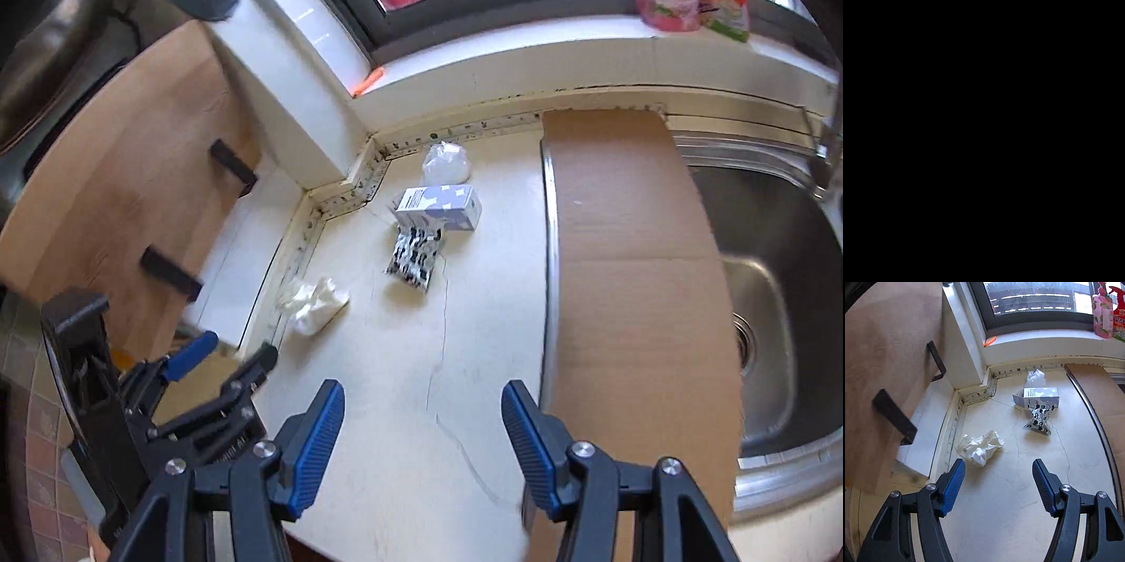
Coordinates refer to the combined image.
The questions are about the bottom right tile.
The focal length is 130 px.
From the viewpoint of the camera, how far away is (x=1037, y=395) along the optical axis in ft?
0.93

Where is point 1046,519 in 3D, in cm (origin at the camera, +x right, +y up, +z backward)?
(9.7, -15.9, -15.7)

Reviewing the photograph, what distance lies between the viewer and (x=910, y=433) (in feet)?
0.49

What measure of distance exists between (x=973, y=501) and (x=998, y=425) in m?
0.18

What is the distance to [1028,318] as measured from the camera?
1.250ft

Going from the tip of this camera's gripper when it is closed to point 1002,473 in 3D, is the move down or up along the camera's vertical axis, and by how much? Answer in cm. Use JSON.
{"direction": "down", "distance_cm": 5.7}

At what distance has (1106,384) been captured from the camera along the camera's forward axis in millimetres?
264

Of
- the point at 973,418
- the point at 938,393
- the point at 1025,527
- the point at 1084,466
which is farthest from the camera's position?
the point at 973,418

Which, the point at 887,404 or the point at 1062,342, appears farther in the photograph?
the point at 1062,342

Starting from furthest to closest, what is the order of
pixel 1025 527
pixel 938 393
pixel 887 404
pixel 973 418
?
pixel 973 418, pixel 938 393, pixel 1025 527, pixel 887 404

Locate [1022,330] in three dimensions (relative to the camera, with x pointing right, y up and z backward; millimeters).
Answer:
(132, 348, -402)

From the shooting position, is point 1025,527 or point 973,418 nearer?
point 1025,527

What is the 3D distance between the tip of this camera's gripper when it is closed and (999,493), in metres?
0.12

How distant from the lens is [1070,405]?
0.907 feet

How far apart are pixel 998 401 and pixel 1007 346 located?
0.18 m

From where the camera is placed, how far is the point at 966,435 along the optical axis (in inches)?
10.45

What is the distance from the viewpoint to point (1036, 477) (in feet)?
0.32

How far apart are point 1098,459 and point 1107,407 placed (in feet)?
0.48

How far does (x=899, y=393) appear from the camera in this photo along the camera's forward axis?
0.483 ft

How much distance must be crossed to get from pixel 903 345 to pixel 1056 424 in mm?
313

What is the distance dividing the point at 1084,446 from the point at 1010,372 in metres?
0.33

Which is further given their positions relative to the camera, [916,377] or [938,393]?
[938,393]

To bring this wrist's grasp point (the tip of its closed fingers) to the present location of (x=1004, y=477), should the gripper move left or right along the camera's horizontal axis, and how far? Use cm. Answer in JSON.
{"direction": "right", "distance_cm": 2.2}

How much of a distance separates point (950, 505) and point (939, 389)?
0.29 m

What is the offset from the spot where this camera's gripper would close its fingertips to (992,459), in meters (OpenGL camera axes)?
(0.002, -0.036, -0.132)

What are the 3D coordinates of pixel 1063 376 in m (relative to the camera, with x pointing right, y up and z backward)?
(0.243, 0.148, -0.350)

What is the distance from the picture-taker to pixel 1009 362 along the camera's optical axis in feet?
1.33
